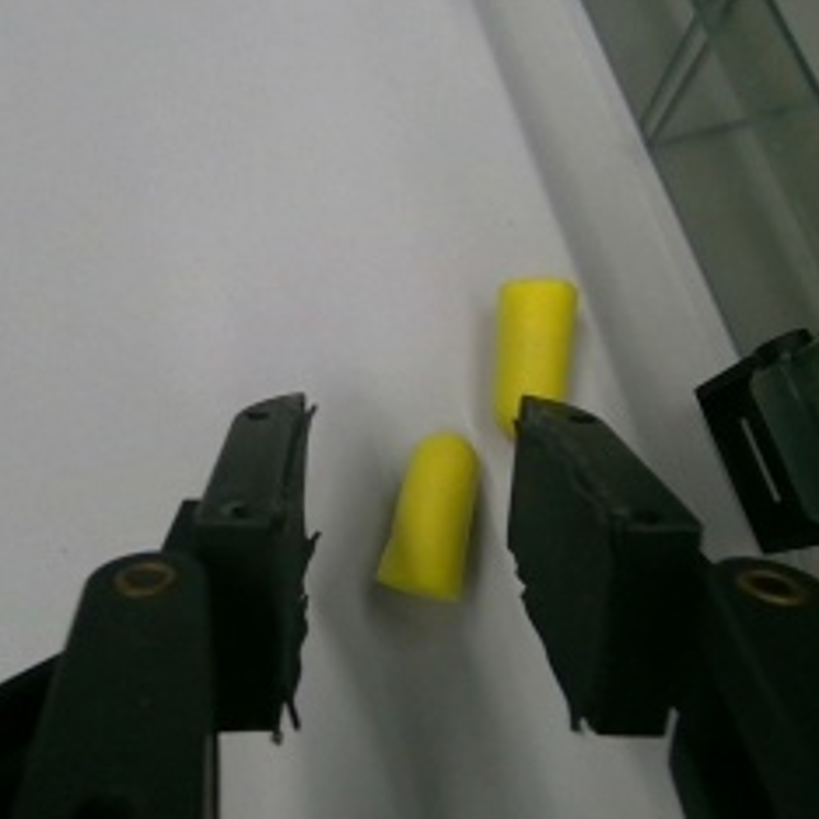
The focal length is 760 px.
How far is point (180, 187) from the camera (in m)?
0.138
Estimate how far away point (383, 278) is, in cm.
13.2
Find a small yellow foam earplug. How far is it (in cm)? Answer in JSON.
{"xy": [421, 568], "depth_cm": 10.7}
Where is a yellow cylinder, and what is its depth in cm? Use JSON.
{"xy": [540, 302], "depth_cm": 11.7}
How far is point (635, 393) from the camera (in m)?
0.124
